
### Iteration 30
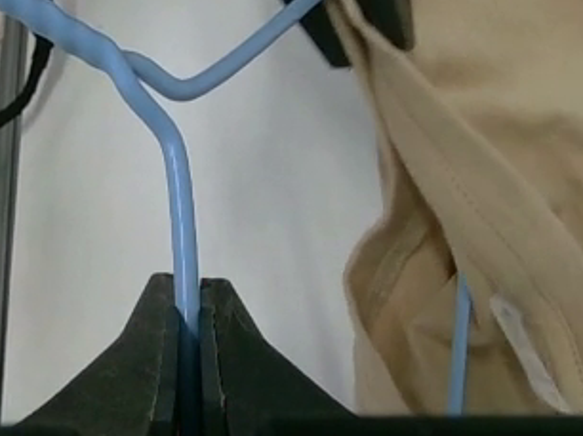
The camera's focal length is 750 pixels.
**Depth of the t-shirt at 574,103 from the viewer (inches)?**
10.7 inches


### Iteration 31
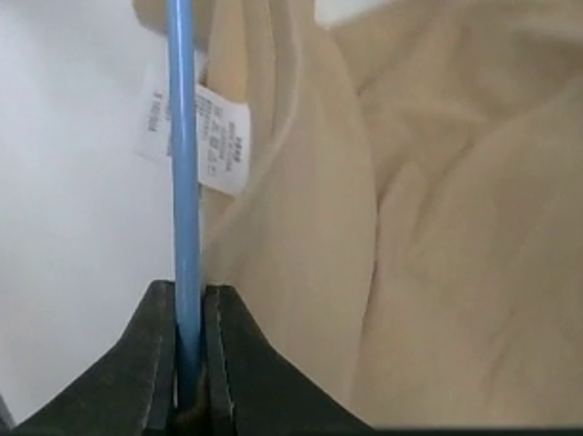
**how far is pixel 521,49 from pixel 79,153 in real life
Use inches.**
10.8 inches

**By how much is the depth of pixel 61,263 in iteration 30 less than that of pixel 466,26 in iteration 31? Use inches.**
2.9 inches

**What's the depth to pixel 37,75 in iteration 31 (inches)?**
19.8 inches

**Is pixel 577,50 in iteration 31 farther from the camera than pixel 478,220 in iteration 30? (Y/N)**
Y

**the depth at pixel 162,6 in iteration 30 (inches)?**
17.3 inches

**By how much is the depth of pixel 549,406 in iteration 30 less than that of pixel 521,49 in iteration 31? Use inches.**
6.7 inches

